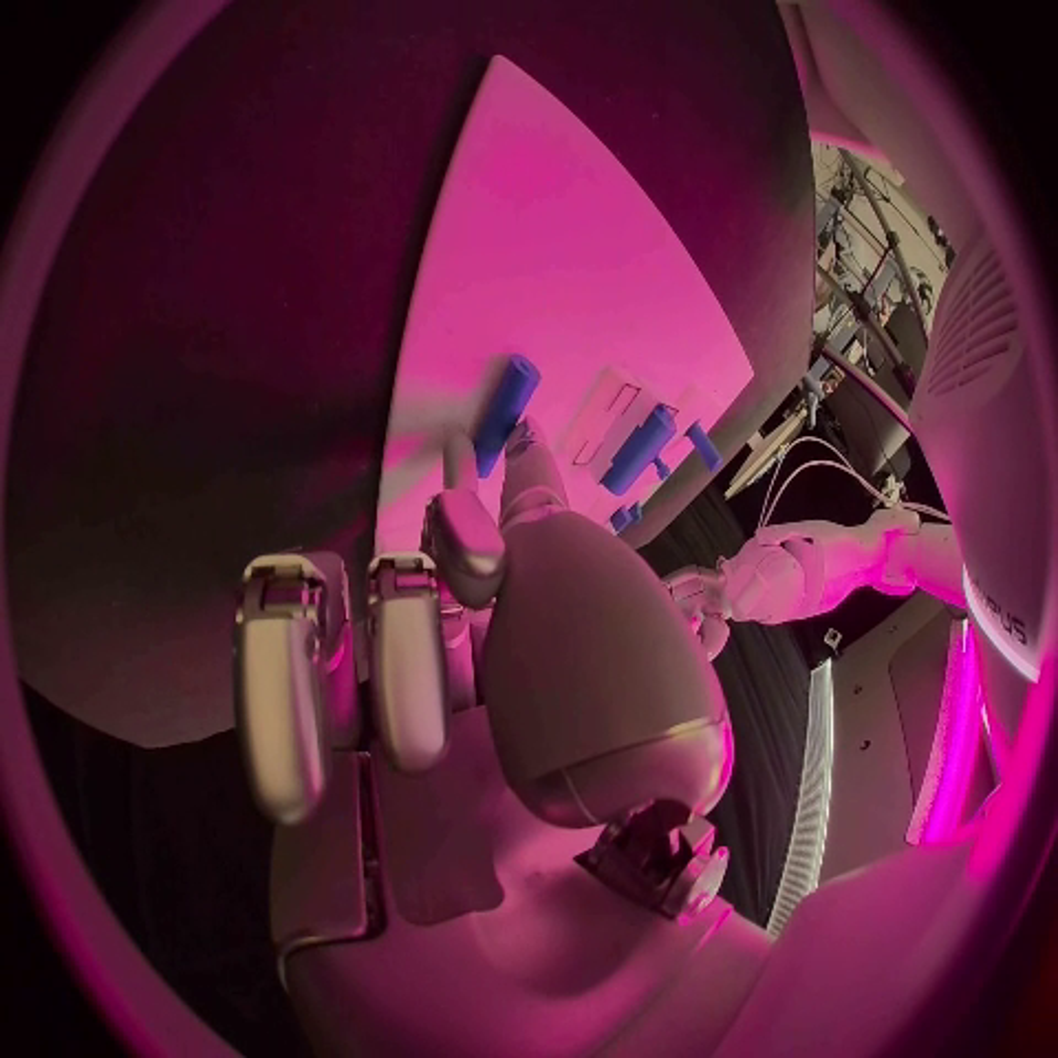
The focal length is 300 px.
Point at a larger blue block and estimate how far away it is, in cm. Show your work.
Pixel: (640, 448)
Endpoints: (607, 485), (674, 412)
Size in pixels = sqrt((674 - 607)^2 + (485 - 412)^2) = 99 px
Physical size: about 6.4 cm
Distance = focal length * physical size / size in pixels = 300 * 6.4 / 99 = 19.4 cm
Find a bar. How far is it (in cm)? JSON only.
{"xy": [505, 406], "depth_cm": 12.7}
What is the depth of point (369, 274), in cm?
7.0
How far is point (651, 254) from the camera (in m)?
0.110
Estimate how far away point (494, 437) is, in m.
0.138
